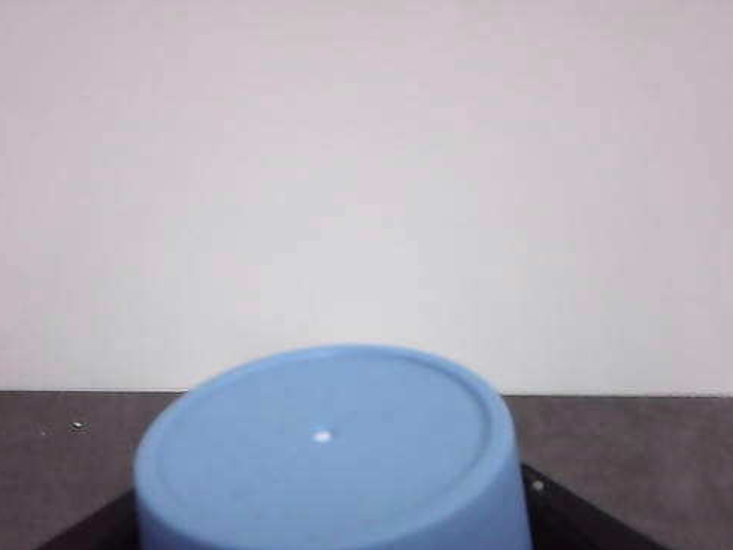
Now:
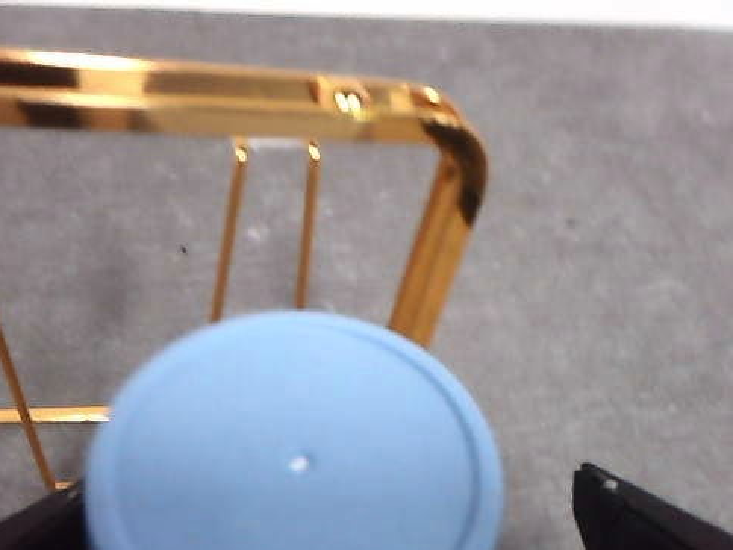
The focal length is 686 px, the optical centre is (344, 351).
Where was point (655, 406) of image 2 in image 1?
out of view
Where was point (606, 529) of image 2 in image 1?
on the gripper
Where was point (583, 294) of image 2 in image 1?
out of view
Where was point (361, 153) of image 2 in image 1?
hidden
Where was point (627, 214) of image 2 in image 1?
out of view
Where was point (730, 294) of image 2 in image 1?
out of view
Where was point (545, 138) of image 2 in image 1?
hidden
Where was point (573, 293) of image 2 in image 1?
out of view
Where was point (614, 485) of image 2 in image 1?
on the gripper
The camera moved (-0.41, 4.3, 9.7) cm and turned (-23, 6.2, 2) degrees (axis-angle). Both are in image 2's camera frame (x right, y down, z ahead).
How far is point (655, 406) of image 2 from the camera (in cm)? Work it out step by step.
Match in image 1: out of view, so can't triangulate
Estimated depth ~ 33.2 cm
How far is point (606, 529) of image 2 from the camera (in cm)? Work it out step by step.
Match in image 1: it moves with the camera, so can't triangulate
Estimated depth ~ 11.9 cm
